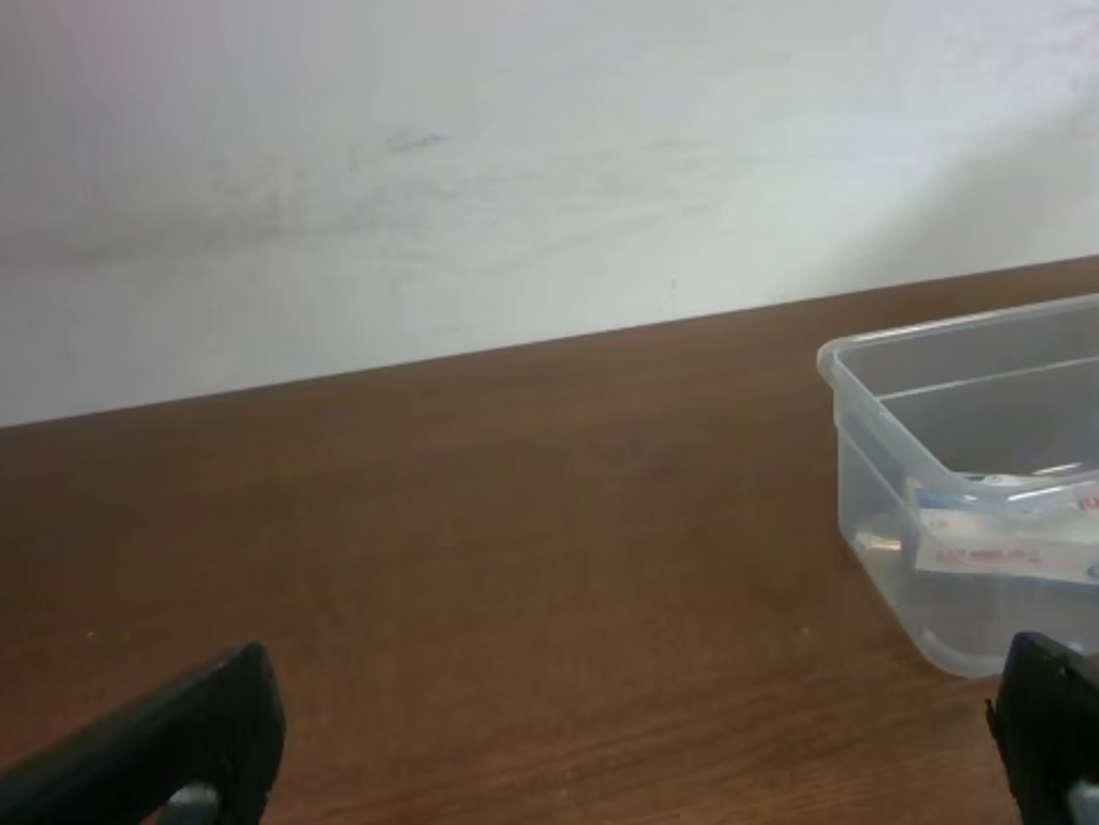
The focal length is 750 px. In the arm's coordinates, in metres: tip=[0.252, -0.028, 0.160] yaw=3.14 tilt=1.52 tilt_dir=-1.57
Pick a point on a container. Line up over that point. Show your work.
Container: pixel (1058, 393)
Where the gripper would land: below the image
Error right in the image ~ 0.205 m
Error up in the image ~ 0.273 m
Image right, in the arm's axes = (cos(yaw), sin(yaw)) = (cos(3.14), sin(3.14)) = (-1.000, 0.002)
Image up, in the arm's axes = (-sin(yaw), cos(yaw)) = (-0.002, -1.000)
Move = error right * image right + error up * image up = 0.205 * (-1.000, 0.002) + 0.273 * (-0.002, -1.000) = (-0.206, -0.273) m
Target = tip + move = (0.252, -0.028) + (-0.206, -0.273) = (0.046, -0.301) m
Distance to move = sqrt((-0.206)**2 + (-0.273)**2) = 0.342 m
Lined up to begin with (within 0.02 m)? 0.342 >= 0.02, so no
